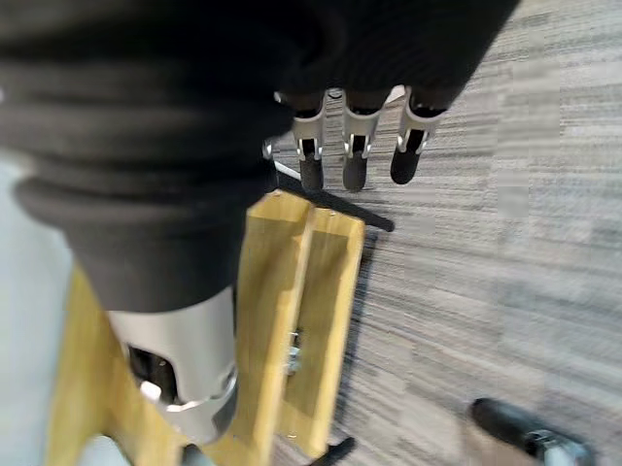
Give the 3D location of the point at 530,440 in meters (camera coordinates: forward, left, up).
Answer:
(0.492, -0.379, -0.314)

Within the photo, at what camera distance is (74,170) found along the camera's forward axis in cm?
5.1

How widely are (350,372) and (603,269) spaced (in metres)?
0.532

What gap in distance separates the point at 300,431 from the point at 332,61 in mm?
797

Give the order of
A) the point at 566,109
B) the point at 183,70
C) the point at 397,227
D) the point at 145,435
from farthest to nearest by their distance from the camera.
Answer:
1. the point at 397,227
2. the point at 566,109
3. the point at 145,435
4. the point at 183,70

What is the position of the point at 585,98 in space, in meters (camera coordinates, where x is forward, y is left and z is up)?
(0.547, -0.523, 0.269)

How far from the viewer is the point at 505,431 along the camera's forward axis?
20.64 inches

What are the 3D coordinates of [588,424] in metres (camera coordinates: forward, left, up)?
(0.468, -0.457, -0.279)

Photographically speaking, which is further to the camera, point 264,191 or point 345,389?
point 345,389

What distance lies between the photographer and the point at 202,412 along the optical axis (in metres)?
0.078

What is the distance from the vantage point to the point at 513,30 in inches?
25.62

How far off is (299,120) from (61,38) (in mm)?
108

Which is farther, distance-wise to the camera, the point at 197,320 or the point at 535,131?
the point at 535,131

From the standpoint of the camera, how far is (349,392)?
0.754m

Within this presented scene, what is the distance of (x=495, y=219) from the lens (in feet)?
2.019

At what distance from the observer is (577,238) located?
1.721 feet

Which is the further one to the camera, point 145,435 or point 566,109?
point 566,109

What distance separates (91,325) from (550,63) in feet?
3.223

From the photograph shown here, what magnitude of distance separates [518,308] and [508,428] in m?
0.208

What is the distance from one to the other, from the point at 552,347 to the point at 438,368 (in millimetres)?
199

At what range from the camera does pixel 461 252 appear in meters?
0.646

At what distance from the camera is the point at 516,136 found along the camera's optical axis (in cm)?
61.3

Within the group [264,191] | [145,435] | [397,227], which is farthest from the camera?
[397,227]
